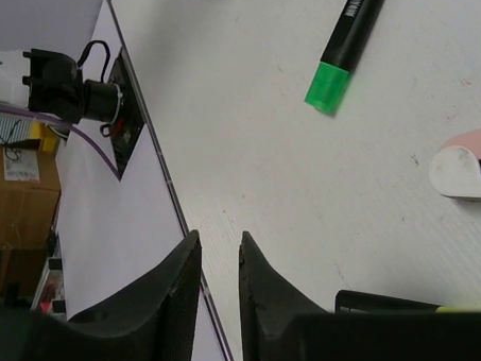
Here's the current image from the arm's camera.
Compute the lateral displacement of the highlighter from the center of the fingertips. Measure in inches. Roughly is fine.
Right by 3 inches.
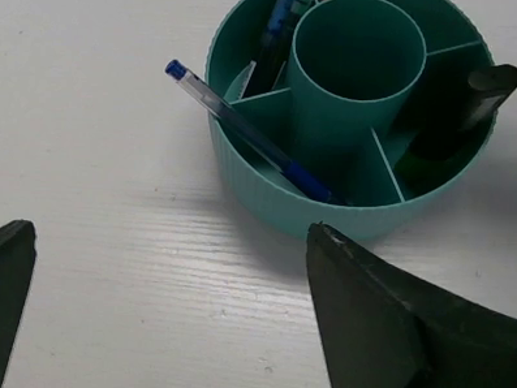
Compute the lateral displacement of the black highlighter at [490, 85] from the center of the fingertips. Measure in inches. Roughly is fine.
Right by 5 inches.
